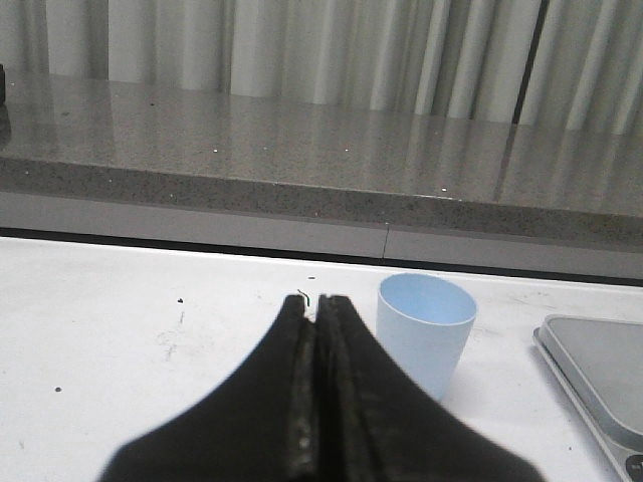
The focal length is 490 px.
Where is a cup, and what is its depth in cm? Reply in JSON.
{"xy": [424, 332], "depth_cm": 35.2}
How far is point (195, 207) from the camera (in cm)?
57.7
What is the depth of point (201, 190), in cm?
56.7
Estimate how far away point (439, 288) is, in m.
0.41
